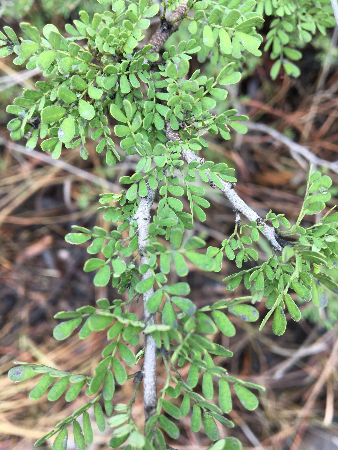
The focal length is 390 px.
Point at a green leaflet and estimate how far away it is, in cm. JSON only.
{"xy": [246, 397], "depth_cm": 12.5}
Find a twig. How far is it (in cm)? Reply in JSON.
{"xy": [147, 318], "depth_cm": 12.5}
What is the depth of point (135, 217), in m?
0.14
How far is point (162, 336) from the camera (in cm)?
12.1
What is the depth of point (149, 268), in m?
0.13
